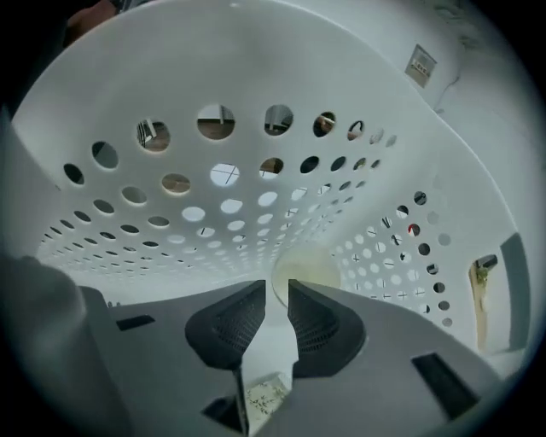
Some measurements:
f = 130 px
Q: the camera and the spot at pixel (270, 115) less than 4.2 metres apart? Answer in JSON.
A: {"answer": true}
